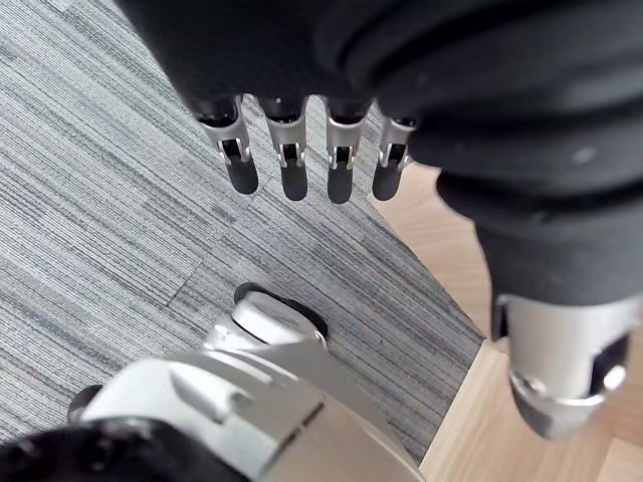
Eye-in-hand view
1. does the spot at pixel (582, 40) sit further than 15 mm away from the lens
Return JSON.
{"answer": true}
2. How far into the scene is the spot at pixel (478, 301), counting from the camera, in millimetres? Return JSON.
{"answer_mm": 551}
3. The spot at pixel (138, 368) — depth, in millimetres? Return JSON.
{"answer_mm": 93}
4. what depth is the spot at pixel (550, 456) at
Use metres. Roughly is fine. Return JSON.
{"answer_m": 0.62}
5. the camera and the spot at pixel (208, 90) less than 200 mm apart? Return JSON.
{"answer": true}
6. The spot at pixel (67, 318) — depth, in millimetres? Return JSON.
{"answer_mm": 486}
